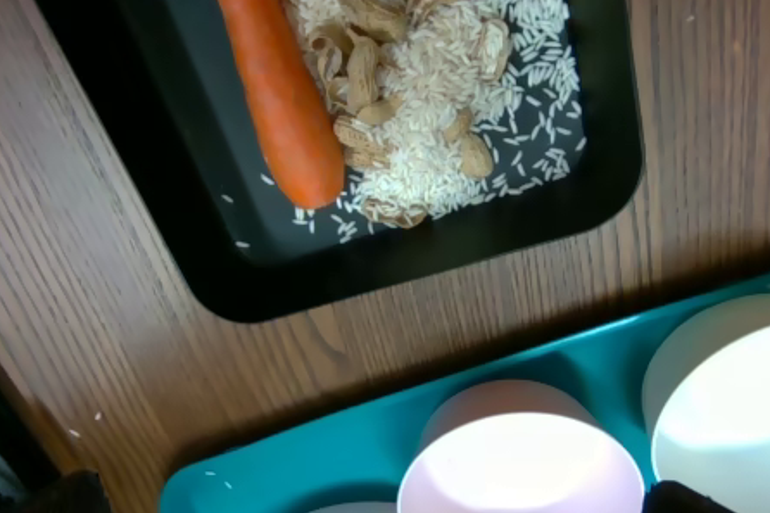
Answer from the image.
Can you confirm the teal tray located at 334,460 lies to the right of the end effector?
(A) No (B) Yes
(A) No
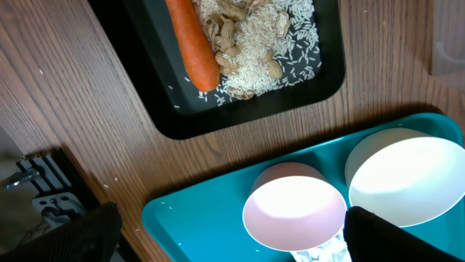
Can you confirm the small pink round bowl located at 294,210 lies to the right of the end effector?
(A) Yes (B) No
(A) Yes
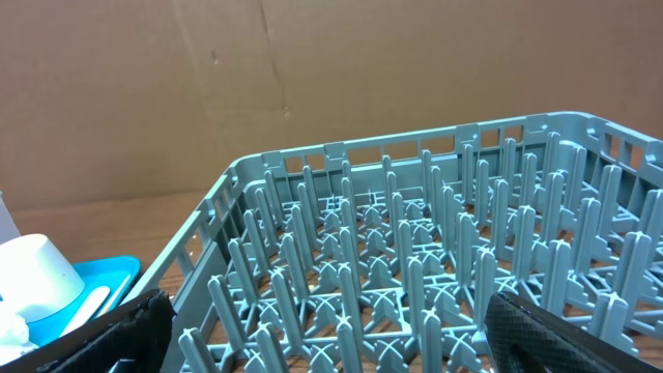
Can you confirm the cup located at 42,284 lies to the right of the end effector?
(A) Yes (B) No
(B) No
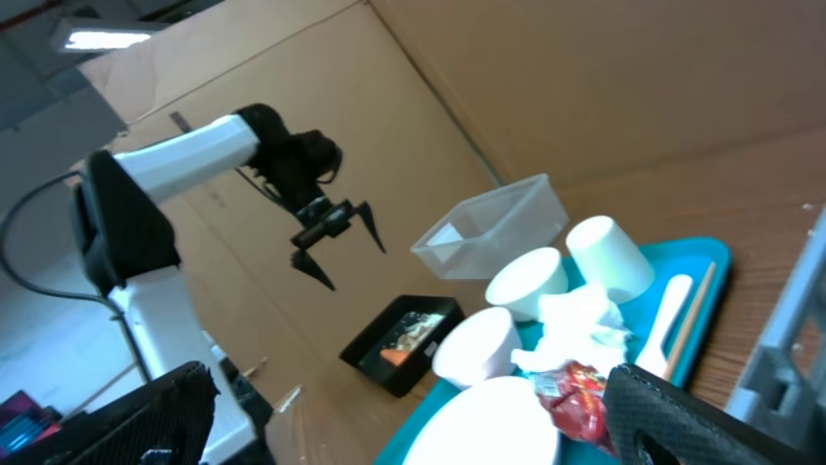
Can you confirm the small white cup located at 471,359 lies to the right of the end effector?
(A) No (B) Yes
(B) Yes
